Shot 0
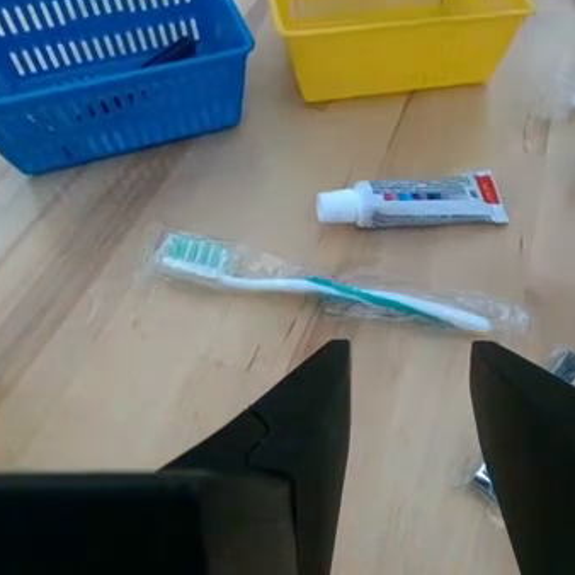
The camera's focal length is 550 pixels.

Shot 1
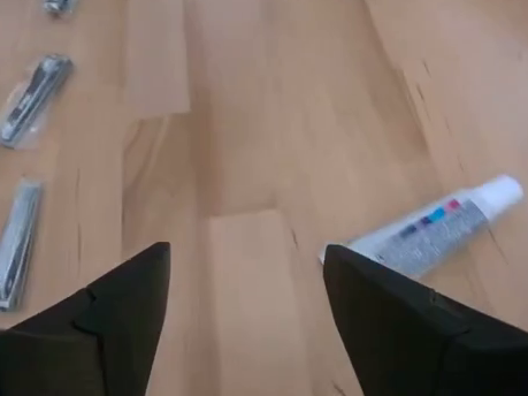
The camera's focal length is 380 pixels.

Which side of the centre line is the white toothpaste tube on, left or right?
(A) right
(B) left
A
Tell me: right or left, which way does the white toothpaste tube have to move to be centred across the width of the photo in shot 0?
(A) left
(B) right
A
